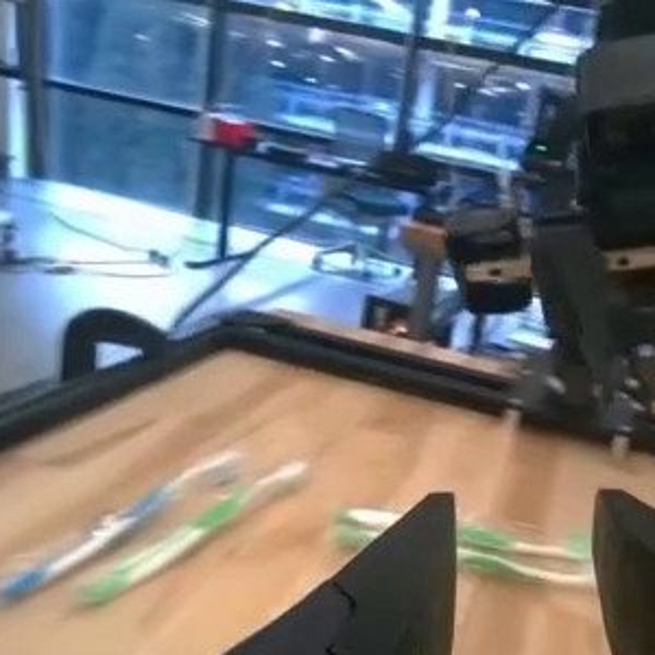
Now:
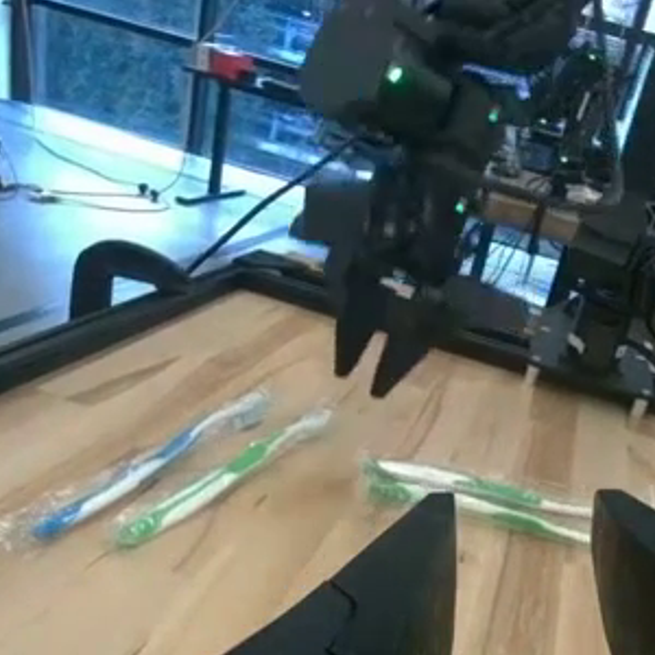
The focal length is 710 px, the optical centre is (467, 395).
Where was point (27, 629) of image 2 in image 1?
out of view
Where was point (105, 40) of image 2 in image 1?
[118, 116]
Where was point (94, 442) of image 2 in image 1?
[69, 503]
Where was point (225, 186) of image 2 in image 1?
[233, 248]
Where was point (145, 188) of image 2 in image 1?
[155, 254]
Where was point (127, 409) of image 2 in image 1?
[104, 470]
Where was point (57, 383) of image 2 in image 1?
[37, 448]
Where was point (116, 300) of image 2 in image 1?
[101, 364]
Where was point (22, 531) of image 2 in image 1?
out of view
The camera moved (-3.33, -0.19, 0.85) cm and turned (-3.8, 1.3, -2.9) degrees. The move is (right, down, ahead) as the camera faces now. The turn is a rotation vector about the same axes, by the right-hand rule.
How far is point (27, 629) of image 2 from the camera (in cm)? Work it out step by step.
Match in image 1: out of view, so can't triangulate
Depth by eye ~ 28.1 cm
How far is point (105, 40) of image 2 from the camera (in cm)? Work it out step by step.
Match in image 1: (118, 116)
Lens distortion: small
Corrected for the turn = (118, 116) rotated by (3.8, -1.3, 2.9) degrees = (103, 38)
Shift in x = 103 - 105 = -2 px, too small to triangulate
Depth by eye ~ 452.8 cm
